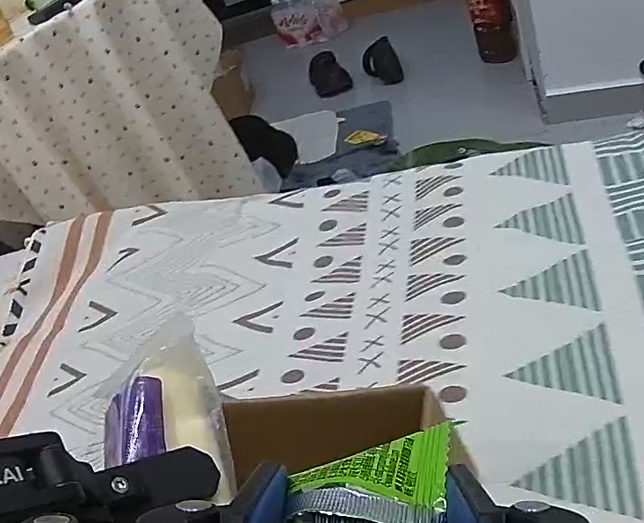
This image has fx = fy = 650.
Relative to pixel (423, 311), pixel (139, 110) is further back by 369 millimeters.
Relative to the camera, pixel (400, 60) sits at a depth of 2101 millimeters.
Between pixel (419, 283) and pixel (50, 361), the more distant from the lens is pixel (50, 361).
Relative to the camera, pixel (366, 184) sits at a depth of 645 millimeters.
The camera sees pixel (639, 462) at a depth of 320 millimeters.
